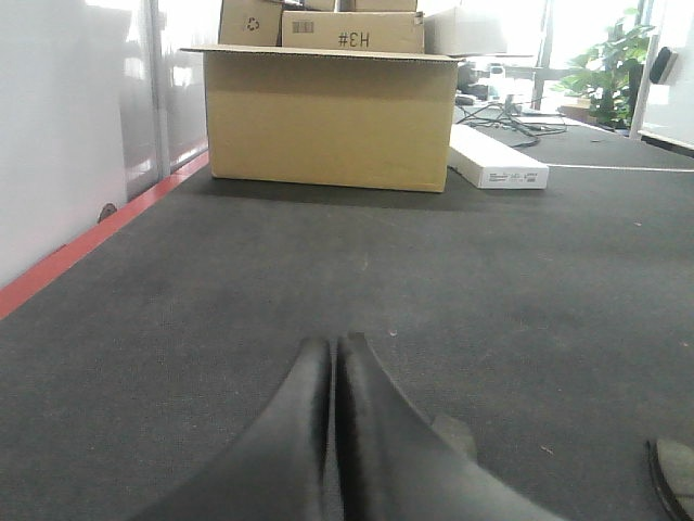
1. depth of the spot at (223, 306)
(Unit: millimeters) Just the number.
545
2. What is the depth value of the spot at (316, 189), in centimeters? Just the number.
99.0
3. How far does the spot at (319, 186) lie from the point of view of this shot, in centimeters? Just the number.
101.5
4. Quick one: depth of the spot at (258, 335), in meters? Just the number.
0.493
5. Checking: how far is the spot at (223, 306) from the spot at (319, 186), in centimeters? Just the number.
50.6
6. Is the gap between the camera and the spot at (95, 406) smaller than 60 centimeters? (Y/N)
Y
